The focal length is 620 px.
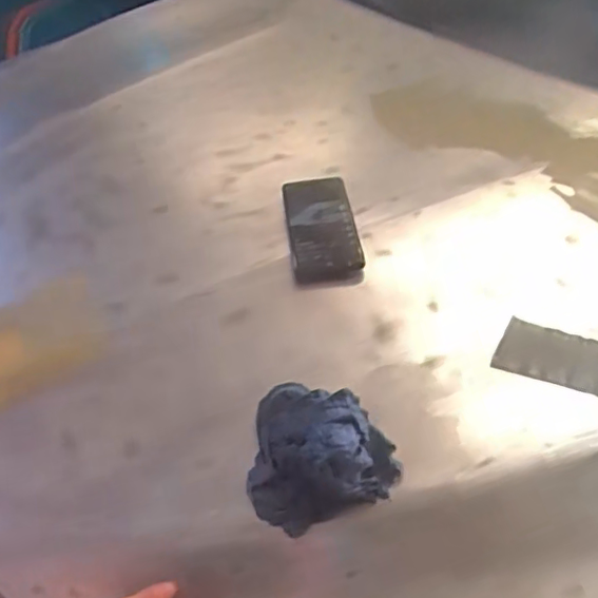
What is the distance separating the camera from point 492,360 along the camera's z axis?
580 millimetres

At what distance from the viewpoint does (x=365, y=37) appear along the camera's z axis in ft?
4.052

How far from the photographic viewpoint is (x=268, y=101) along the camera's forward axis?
1.015 meters

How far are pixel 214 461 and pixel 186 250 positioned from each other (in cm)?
27.1

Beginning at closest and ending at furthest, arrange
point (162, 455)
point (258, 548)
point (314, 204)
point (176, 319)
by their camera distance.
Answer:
point (258, 548) < point (162, 455) < point (176, 319) < point (314, 204)

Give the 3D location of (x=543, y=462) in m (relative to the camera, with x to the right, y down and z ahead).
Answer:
(0.197, 0.132, 0.494)

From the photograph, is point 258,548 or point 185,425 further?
point 185,425

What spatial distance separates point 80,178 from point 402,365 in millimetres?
531

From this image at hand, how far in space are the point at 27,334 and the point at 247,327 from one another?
0.236m

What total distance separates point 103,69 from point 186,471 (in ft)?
3.483

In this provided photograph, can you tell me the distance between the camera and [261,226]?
2.435 feet

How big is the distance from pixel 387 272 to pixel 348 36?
30.35 inches

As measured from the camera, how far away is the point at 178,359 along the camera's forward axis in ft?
2.035

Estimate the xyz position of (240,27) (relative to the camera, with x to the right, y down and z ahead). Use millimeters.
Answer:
(-127, -594, 1356)

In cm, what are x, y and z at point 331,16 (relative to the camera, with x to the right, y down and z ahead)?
(7.4, -63.6, 139.0)

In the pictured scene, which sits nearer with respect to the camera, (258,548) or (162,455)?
(258,548)

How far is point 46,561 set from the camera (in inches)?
20.31

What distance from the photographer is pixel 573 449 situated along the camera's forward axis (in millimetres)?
501

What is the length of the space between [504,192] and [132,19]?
1164 mm

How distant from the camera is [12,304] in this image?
70.2cm

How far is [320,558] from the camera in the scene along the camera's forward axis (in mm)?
477

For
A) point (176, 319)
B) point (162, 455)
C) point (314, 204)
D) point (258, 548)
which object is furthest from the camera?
point (314, 204)
